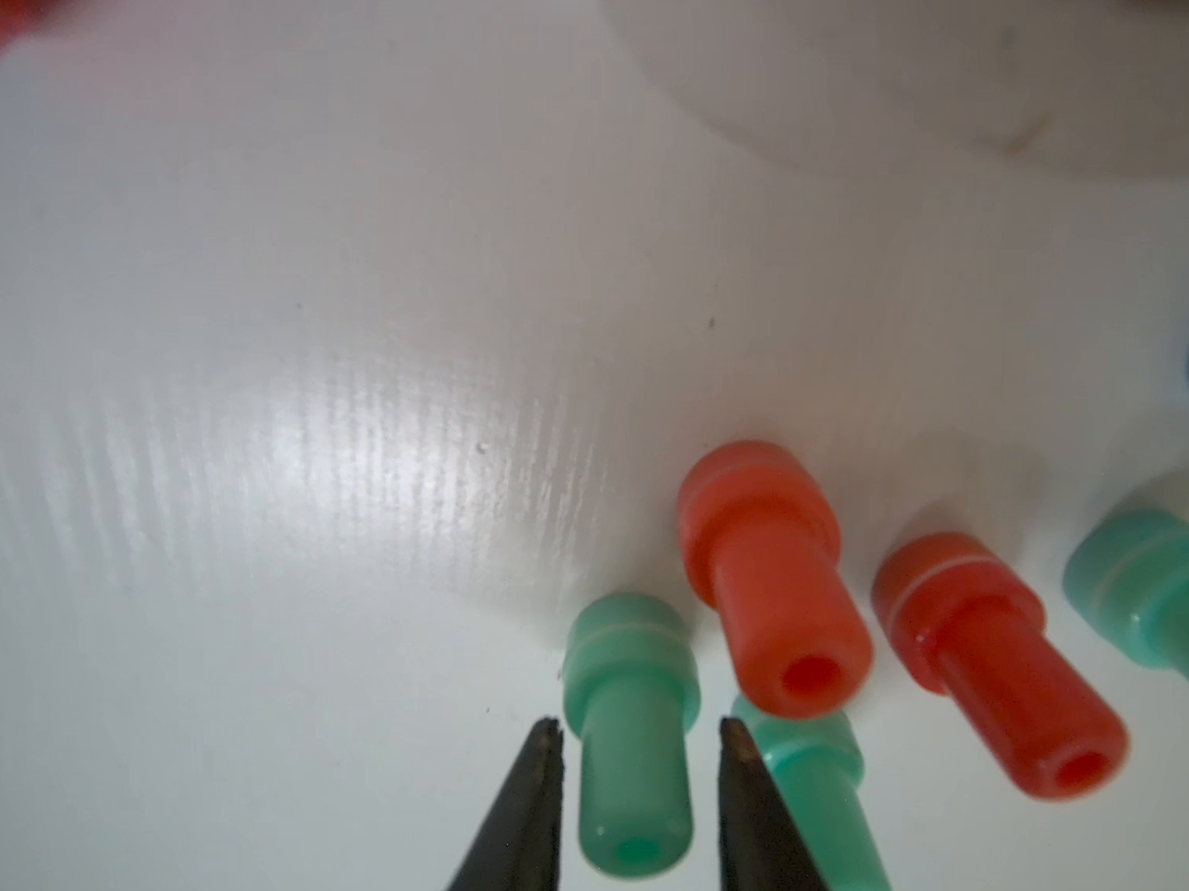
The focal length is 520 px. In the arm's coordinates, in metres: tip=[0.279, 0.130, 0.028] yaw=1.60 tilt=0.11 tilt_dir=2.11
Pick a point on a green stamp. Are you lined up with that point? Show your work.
Green stamp: pixel (632, 769)
Where the gripper would land: (643, 756)
Error right in the picture ≈ -0.003 m
Error up in the picture ≈ 0.009 m, after correcting for the viewing angle (in raw pixels, the point is below the landing spot)
Picture right, in the arm's axes = (cos(yaw), sin(yaw)) = (cos(1.60), sin(1.60)) = (-0.029, 1.000)
Picture up, in the arm's axes = (-sin(yaw), cos(yaw)) = (-1.000, -0.029)
Move = error right × picture right + error up × picture up = -0.003 × (-0.029, 1.000) + 0.009 × (-1.000, -0.029) = (-0.009, -0.003) m
New position = tip + move = (0.279, 0.130) + (-0.009, -0.003) = (0.270, 0.127) m
Distance to move = √((-0.009)² + (-0.003)²) = 0.009 m
Lined up (within 0.02 m)? 0.009 < 0.02, so yes
